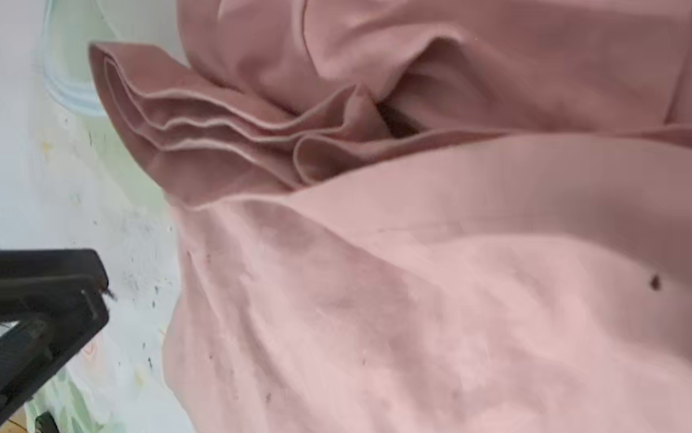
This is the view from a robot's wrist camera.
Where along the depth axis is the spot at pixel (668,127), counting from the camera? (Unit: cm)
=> roughly 11 cm
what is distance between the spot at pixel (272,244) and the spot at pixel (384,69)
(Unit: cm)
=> roughly 7 cm
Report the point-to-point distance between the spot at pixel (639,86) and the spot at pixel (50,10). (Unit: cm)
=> roughly 38 cm
